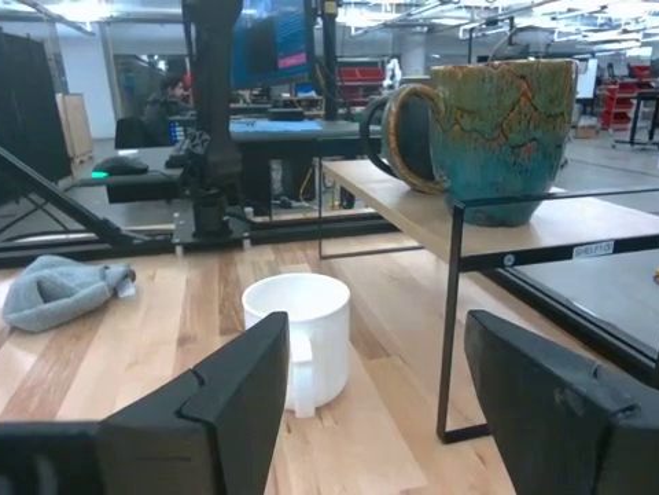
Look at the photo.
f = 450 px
Looking at the image, is the mug at <500, 102> situated on the gripper's left or right?
A: right
B: left
A
In the tool frame, what's the up/down move from the current aim to the mug at <500, 102>?
A: 44 mm down
B: 44 mm up
B
Still short of the mug at <500, 102> after the jaws advance 100 mm straight ahead?
A: Yes
B: No
A
